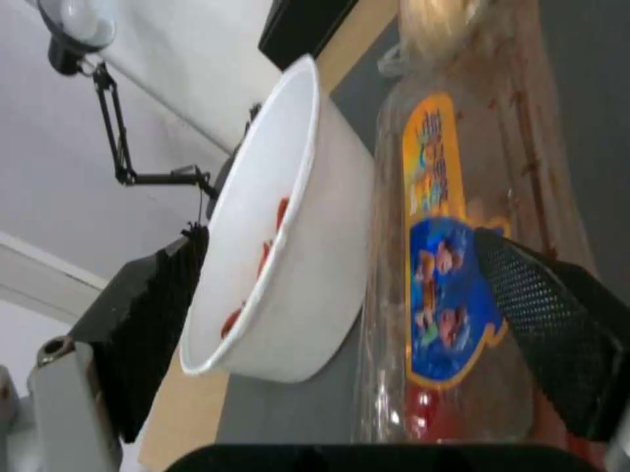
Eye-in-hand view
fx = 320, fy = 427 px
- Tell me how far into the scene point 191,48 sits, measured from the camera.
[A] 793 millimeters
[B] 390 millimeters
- A
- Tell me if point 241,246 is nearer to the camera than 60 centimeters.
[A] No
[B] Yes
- B
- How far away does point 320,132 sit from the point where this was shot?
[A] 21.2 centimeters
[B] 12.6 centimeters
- A
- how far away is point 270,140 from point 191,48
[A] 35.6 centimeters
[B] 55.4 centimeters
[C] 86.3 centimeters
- B
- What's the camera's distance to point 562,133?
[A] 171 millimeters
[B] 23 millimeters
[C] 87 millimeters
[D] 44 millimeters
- A
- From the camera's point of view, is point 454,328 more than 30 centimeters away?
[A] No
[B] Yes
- A
